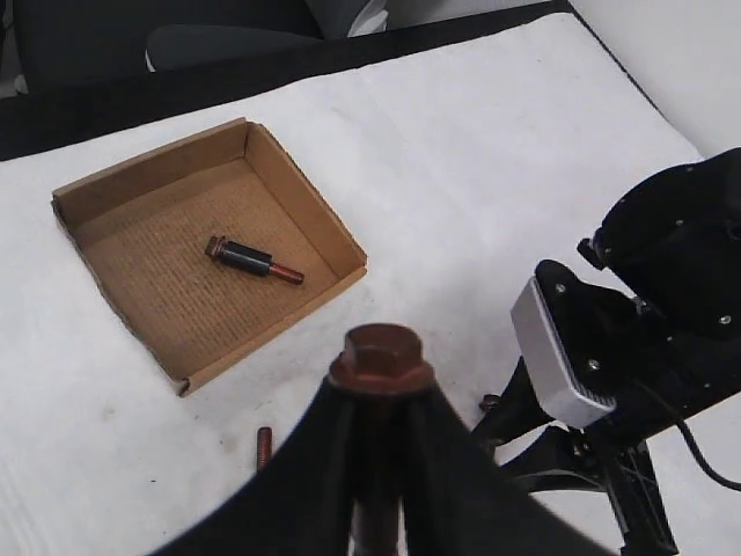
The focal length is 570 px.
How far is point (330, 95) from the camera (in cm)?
54.8
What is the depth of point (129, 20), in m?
0.858
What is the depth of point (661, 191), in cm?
23.4
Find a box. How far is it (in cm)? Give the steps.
Position in the image: (152, 162)
Edge pixels: (108, 302), (301, 172)
Size in the image = √((301 − 108)² + (302 − 172)²) = 233 px
Actual size ≈ 16.6 cm
Distance from the camera = focal length × actual size ÷ size in the image = 570 × 16.6 ÷ 233 = 40.6 cm
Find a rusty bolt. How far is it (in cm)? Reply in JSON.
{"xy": [382, 363], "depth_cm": 10.1}
